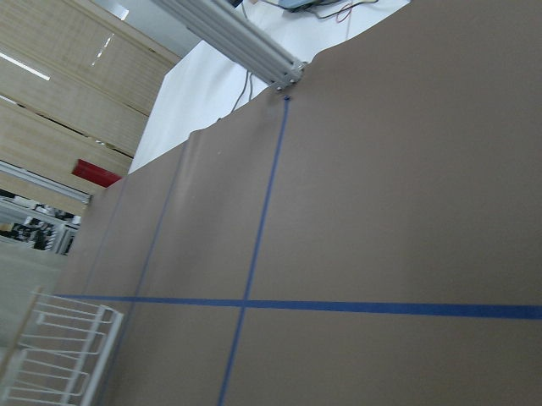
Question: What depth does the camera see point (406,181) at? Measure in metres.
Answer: 0.418 m

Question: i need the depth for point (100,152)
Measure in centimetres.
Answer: 199.0 cm

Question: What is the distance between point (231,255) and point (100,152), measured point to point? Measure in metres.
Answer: 1.626 m

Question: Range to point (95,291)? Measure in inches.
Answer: 41.8 in

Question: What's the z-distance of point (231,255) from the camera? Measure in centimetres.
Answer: 62.0 cm

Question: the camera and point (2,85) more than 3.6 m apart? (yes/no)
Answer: no

